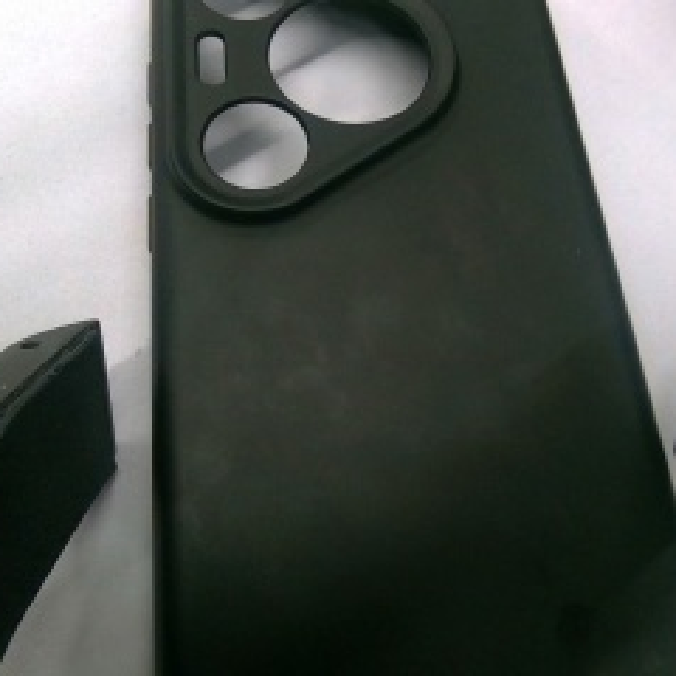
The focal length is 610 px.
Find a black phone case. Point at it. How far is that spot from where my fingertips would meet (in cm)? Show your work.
Where the fingertips would meet: at (385, 373), depth ≈ 11.2 cm
Black phone case: at (418, 525), depth ≈ 8.5 cm
Ahead = object depth - fingertip depth = 8.5 - 11.2 = -2.7 cm
Right of the fingertips ≈ 0.2 cm
Down from the fingertips ≈ 2.0 cm
Total distance = sqrt(ahead^2 + right^2 + down^2) = sqrt((-2.7)^2 + 0.2^2 + 2.0^2) = 3.4 cm
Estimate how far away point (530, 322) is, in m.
0.095
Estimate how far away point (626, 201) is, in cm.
11.5
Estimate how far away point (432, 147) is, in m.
0.105
